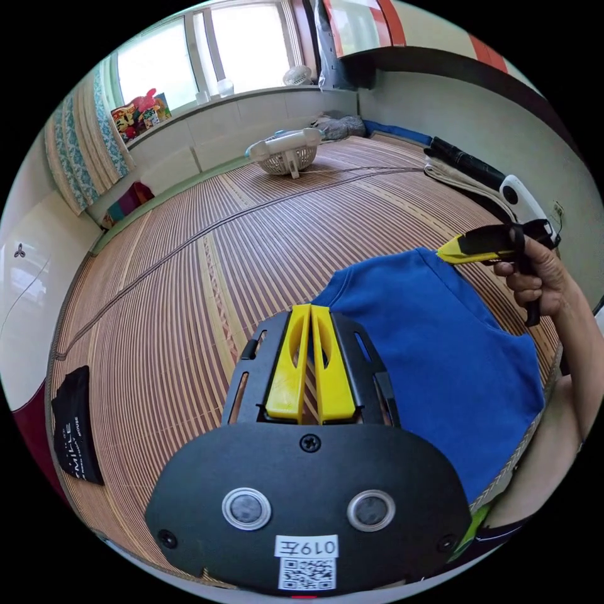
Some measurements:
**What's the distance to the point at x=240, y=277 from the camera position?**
47 centimetres.

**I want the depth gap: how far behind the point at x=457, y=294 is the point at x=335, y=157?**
77 centimetres.

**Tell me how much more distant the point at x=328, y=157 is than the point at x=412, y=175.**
31 centimetres.

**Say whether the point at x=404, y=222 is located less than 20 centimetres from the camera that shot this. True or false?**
False.

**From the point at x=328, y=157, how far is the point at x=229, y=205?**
94 centimetres.

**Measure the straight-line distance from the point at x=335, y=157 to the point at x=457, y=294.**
140 centimetres.

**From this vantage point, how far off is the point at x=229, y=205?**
79 centimetres.

